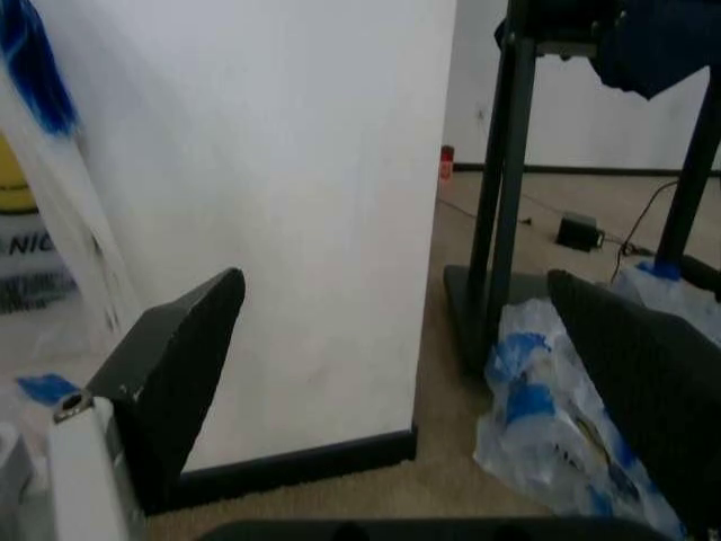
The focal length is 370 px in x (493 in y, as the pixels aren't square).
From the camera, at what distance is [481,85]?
2.536m

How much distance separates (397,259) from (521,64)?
527 mm

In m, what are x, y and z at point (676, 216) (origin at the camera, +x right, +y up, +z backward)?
(0.812, 0.100, -0.916)

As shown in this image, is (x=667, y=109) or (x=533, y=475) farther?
(x=667, y=109)

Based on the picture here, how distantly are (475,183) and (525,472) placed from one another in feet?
6.582

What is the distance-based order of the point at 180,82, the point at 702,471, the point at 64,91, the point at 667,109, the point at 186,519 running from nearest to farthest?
the point at 702,471
the point at 64,91
the point at 180,82
the point at 186,519
the point at 667,109

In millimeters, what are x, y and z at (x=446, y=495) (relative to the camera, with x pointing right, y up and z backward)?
(156, -291, -626)

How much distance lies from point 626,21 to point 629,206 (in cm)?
196.4

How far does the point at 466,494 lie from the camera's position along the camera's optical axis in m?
0.631

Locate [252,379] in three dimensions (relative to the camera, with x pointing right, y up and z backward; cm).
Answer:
(-15.5, -12.2, -54.9)

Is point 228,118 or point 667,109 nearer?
point 228,118

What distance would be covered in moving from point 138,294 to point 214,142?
17.6cm

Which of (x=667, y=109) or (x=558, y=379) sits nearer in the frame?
(x=558, y=379)

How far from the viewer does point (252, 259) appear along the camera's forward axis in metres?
0.497

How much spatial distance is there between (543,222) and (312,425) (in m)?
1.766

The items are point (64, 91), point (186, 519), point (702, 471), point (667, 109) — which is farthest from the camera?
point (667, 109)

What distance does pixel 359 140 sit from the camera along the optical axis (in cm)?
49.4

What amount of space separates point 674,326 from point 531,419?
60.7 centimetres

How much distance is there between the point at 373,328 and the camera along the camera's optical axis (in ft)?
1.916

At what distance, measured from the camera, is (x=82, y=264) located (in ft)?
1.176

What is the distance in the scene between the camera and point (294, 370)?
22.20 inches

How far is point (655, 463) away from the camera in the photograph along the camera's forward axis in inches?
3.29

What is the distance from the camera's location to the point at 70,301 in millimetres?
431
